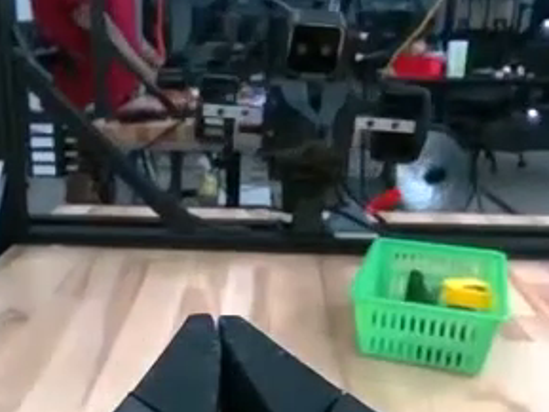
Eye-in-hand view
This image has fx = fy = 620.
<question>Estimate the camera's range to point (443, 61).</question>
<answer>Approx. 3.96 metres</answer>
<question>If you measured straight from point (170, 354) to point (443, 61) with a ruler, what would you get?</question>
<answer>Approx. 4.09 metres</answer>
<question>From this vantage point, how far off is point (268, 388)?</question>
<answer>Approx. 0.08 metres</answer>
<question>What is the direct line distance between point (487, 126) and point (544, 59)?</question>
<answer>Approx. 0.53 metres</answer>
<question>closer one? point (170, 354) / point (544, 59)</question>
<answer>Point (170, 354)</answer>
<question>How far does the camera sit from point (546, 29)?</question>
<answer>Approx. 4.52 metres</answer>
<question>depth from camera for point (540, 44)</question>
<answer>Approx. 4.30 metres</answer>
